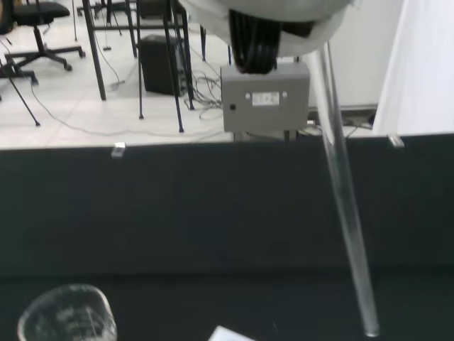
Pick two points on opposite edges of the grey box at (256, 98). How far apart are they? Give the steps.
True size ≈ 43.3 cm
Opposite edges: (223, 100), (308, 96)
Size in pixels = sqrt((308 - 223)^2 + (100 - 96)^2) = 85 px
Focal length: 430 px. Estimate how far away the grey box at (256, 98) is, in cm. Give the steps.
Depth = focal length * true size / size in pixels = 430 * 43.3 / 85 = 219.0 cm
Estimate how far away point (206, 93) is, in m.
3.05
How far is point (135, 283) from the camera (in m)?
0.50
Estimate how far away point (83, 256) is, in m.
0.54
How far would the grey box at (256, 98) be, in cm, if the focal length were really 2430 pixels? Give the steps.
Depth = focal length * true size / size in pixels = 2430 * 43.3 / 85 = 1237.9 cm
